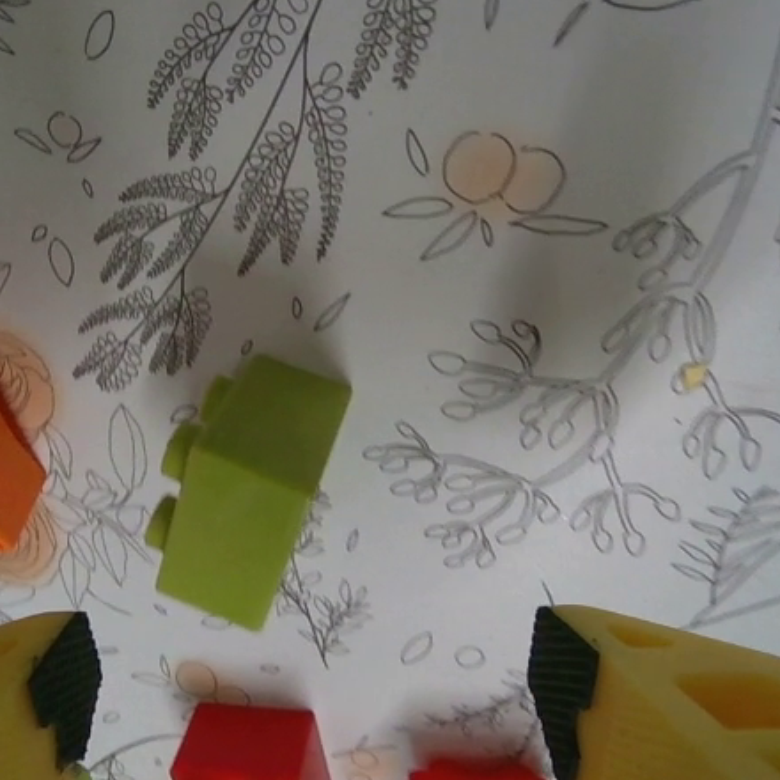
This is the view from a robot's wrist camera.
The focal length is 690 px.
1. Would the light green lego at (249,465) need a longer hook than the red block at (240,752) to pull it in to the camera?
No
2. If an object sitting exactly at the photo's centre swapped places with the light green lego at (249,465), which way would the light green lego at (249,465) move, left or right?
Right
